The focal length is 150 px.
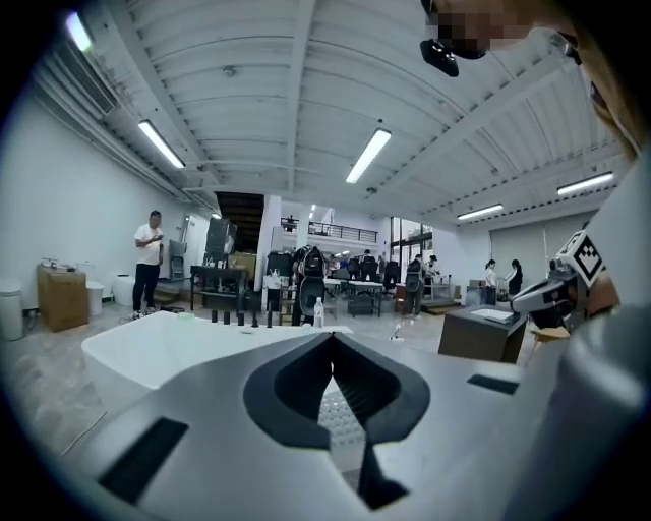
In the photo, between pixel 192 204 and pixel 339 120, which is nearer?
pixel 339 120

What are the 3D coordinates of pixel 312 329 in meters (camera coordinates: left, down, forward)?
(0.114, 0.505, 1.027)

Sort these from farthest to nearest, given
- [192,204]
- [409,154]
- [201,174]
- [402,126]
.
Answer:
1. [192,204]
2. [201,174]
3. [409,154]
4. [402,126]

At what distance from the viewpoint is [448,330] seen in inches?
32.55

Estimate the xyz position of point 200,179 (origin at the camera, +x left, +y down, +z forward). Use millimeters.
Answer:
(2965, -1825, 2711)

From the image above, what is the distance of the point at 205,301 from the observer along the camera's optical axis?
8.244 ft

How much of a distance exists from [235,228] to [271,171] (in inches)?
63.71

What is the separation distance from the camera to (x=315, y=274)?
1.916 meters

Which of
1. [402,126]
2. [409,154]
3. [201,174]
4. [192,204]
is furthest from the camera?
[192,204]

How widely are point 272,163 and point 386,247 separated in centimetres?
425.0

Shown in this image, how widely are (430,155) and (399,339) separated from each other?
2.751 metres

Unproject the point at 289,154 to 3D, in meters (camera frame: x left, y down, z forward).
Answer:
(0.587, -1.552, 1.992)

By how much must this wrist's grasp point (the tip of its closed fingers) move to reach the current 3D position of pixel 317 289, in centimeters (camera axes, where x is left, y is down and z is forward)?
(14.5, 33.9, 177.4)

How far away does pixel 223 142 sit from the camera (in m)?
1.799

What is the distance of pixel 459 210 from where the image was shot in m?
3.216

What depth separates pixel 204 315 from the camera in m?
2.104

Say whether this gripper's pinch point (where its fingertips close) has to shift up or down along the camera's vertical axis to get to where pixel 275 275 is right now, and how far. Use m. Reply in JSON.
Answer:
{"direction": "down", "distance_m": 0.248}

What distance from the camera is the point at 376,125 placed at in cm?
153.7

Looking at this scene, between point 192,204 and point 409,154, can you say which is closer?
point 409,154

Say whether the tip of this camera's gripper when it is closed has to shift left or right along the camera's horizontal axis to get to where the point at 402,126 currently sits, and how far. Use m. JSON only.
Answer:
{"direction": "right", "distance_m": 0.927}

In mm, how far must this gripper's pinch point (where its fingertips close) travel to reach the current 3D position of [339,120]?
2285

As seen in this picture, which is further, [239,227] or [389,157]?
[239,227]

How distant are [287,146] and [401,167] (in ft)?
6.248

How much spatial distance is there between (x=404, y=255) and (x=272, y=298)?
397.4 cm

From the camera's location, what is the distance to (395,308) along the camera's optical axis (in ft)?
12.270

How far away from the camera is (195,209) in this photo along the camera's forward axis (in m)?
3.478

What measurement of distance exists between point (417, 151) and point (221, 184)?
3835 millimetres
